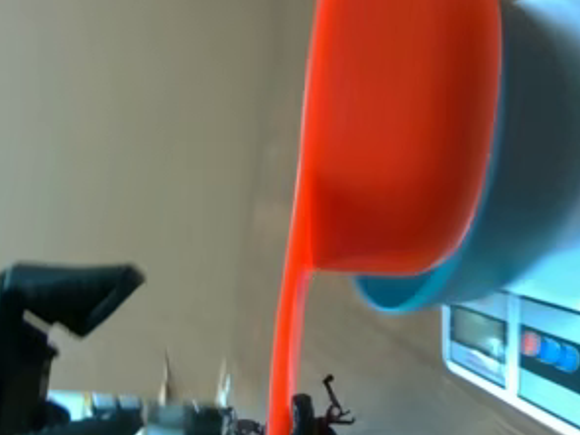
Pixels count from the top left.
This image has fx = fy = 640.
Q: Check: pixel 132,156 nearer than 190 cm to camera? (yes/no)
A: yes
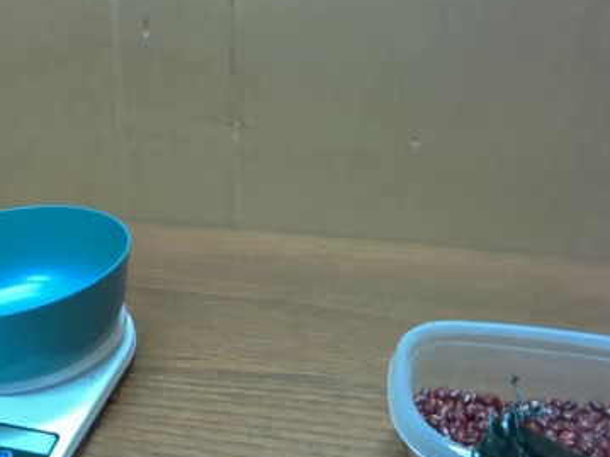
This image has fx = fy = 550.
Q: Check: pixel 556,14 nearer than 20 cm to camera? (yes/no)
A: no
